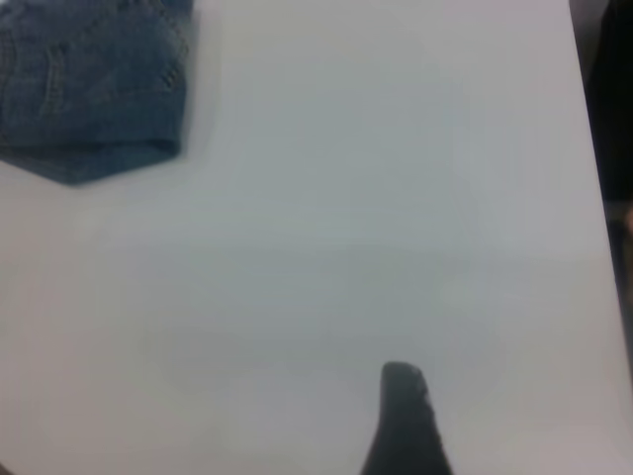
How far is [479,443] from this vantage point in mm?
406

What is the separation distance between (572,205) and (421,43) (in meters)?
0.223

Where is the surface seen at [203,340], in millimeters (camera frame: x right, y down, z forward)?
(-81, 74, 453)

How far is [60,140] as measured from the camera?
0.533m

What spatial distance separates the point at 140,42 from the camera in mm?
563

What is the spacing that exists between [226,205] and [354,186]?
0.363ft

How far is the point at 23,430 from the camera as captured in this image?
0.423 metres

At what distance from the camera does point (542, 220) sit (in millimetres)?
490

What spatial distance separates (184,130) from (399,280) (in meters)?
0.245

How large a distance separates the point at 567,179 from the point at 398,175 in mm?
140

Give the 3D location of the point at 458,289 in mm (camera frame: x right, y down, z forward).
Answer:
(113, 36, 464)

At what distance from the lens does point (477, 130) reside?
54.1 cm

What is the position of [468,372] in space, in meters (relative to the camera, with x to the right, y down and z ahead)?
(0.112, 0.092, 0.430)

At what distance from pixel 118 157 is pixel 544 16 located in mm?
440

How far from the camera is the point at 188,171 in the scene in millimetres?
532

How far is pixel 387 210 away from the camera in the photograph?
1.652ft

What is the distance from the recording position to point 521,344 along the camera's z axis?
43.8 centimetres

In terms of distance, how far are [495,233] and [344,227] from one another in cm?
12.1
